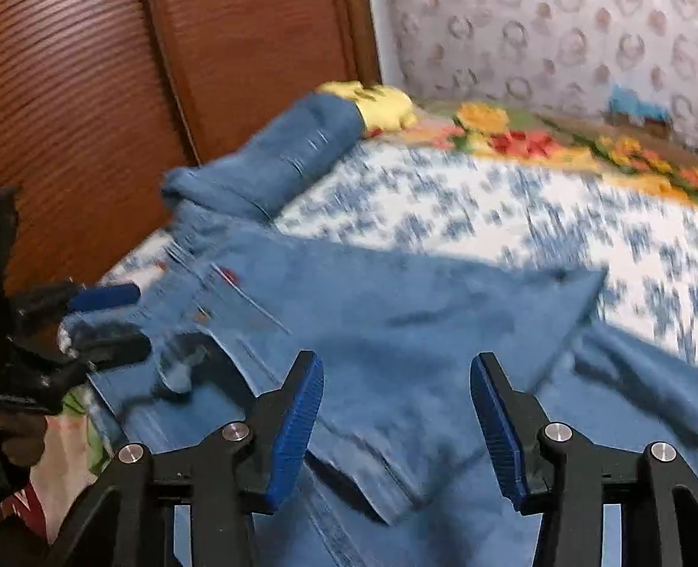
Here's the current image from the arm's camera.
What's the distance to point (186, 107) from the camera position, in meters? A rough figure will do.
0.85 m.
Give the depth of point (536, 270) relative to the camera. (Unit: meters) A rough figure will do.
0.25 m.
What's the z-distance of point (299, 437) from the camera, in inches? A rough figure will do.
4 in.
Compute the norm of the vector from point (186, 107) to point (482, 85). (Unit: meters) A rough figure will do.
1.69 m.
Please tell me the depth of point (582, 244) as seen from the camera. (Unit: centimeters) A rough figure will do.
28 cm.
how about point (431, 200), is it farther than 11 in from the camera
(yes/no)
Yes.
